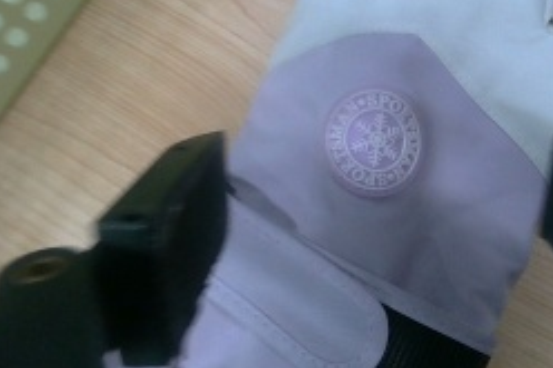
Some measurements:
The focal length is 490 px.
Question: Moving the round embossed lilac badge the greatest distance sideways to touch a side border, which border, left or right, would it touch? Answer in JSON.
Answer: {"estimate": "left"}

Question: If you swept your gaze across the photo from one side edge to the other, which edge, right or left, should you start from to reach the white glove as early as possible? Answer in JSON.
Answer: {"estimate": "right"}

